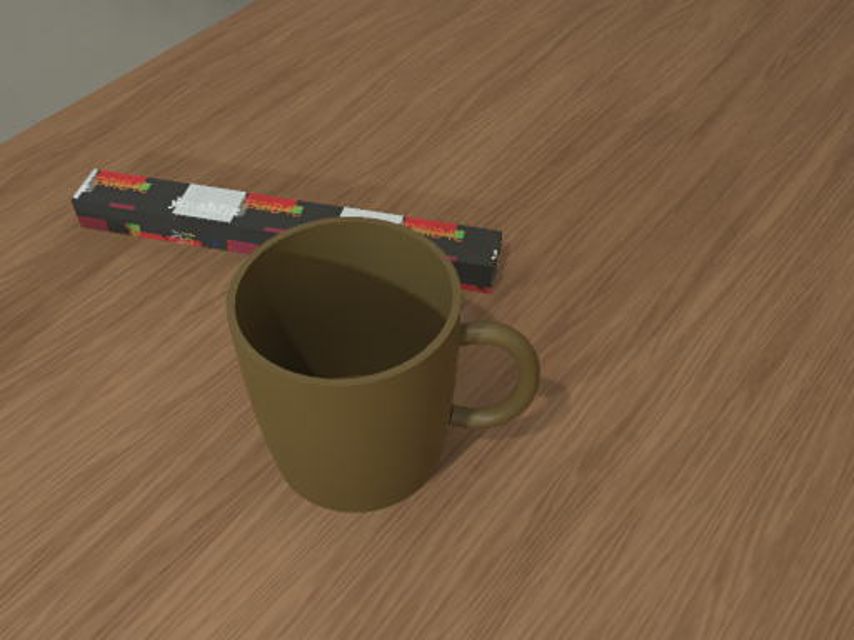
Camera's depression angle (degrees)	48°
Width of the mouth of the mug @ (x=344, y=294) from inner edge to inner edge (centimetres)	9.1 centimetres
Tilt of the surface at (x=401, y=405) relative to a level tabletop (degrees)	89°
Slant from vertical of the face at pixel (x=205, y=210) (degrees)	90°
